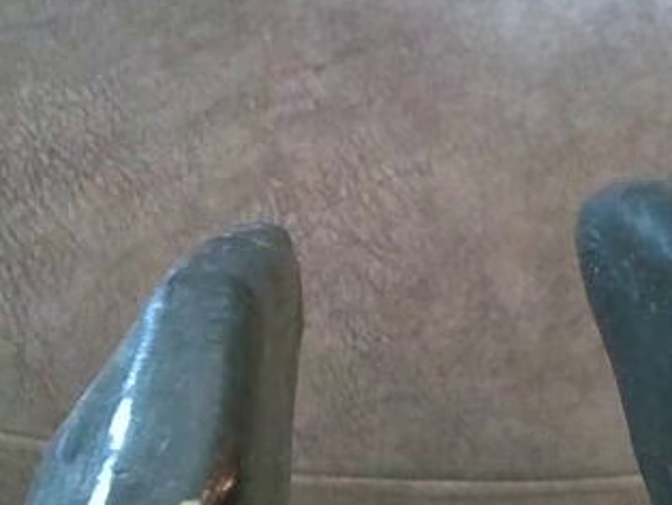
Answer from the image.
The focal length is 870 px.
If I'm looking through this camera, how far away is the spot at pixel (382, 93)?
~11.1 inches
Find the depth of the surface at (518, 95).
~11.1 inches
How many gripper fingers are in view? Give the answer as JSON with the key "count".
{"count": 2}
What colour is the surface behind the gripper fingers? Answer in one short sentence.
The surface is brown.
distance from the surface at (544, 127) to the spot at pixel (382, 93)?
~2.1 inches
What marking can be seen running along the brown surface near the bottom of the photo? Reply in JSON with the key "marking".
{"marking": "a seam-like line"}
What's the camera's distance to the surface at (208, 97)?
~11.2 inches
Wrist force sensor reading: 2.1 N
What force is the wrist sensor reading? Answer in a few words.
2.1 N
